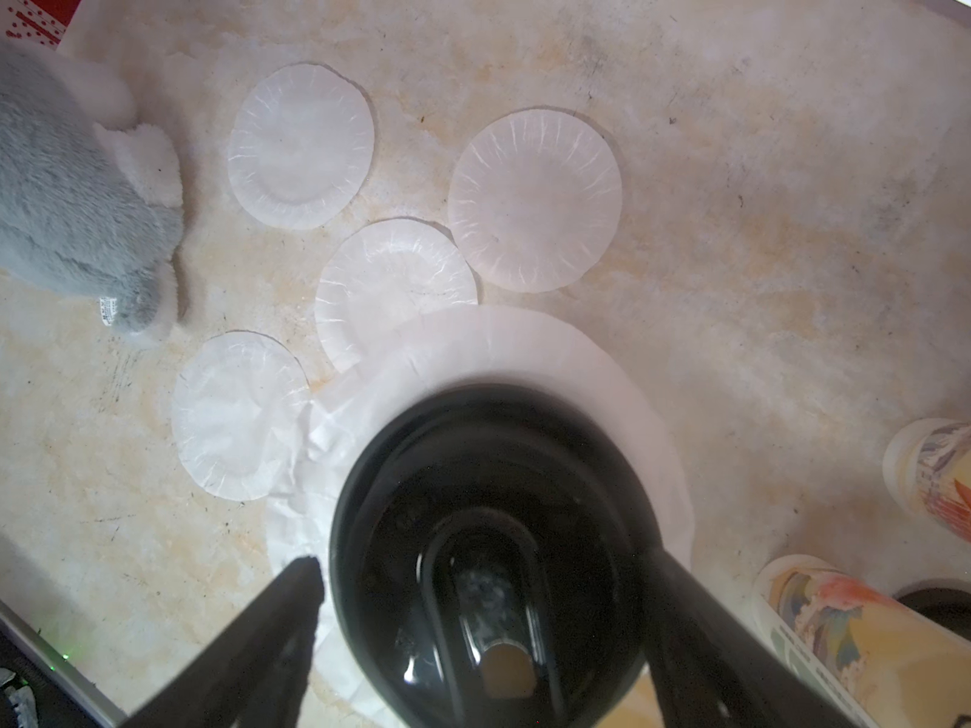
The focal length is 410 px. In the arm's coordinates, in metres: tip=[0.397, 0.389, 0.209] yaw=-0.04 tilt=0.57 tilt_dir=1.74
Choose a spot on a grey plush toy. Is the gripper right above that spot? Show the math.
Grey plush toy: pixel (16, 165)
Spot straight below the gripper: (477, 590)
Offset right in the image ≈ -0.274 m
Offset up in the image ≈ 0.161 m
Image right, in the arm's axes = (cos(yaw), sin(yaw)) = (cos(-0.04), sin(-0.04)) = (0.999, -0.040)
Image up, in the arm's axes = (-sin(yaw), cos(yaw)) = (0.040, 0.999)
Move = offset right × image right + offset up × image up = -0.274 × (0.999, -0.040) + 0.161 × (0.040, 0.999) = (-0.267, 0.172) m
Target = tip + move = (0.397, 0.389) + (-0.267, 0.172) = (0.130, 0.561) m
Distance to move = √((-0.267)² + 0.172²) = 0.318 m
Lined up (within 0.02 m)? 0.318 ≥ 0.02, so no
